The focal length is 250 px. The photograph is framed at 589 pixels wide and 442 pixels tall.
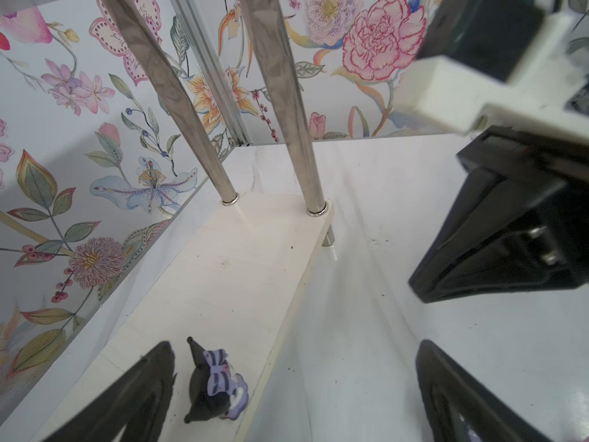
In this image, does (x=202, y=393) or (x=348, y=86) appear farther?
(x=348, y=86)

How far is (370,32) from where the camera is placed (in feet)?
1.56

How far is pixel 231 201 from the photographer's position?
1.340 ft

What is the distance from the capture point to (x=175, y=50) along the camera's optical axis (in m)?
0.57

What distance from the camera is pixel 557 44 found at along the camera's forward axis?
3.45 inches

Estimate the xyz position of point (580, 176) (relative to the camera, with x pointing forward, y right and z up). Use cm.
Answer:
(10.3, 12.1, 1.7)

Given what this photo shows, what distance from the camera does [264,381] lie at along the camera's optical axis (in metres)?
0.23

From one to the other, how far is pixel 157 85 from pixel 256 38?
0.532 feet

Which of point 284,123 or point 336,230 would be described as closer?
point 284,123

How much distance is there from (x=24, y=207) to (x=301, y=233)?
0.43m

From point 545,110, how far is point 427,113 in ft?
0.15

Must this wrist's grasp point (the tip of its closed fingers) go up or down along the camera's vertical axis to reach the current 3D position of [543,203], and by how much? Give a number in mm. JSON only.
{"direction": "up", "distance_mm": 56}

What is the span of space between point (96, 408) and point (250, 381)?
0.588ft

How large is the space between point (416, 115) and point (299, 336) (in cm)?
26.5

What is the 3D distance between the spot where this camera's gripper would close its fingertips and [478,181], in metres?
0.14

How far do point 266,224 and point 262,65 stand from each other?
18.8cm

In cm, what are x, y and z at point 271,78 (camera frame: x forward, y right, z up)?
(22.7, -2.2, 12.4)

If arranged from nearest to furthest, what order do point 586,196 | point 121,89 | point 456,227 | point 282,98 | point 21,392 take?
point 586,196, point 456,227, point 282,98, point 21,392, point 121,89

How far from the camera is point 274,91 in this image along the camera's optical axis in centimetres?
23.6

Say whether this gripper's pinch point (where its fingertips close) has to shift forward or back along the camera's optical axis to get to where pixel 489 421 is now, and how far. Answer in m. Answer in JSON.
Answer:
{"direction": "back", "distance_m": 0.034}

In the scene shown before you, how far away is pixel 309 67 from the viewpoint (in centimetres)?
56.2

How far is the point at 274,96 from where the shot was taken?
9.48 inches

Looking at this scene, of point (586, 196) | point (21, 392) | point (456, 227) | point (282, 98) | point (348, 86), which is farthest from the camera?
point (348, 86)

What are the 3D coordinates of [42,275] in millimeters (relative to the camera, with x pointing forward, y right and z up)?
(406, -408, -83)

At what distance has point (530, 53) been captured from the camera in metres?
0.09

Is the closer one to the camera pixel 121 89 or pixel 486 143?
pixel 486 143

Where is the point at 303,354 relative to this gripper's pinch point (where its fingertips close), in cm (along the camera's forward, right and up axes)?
(19.2, 1.1, -9.5)
